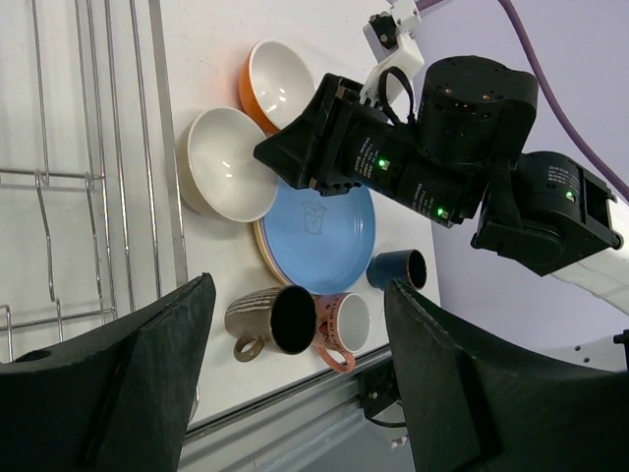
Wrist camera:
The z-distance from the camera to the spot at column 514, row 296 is 0.781m.
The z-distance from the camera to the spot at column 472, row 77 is 0.237m.
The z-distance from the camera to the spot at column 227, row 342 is 0.417m.
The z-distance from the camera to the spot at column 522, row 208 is 0.265m.
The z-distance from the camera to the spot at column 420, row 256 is 0.612m.
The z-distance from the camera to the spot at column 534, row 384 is 0.049m.
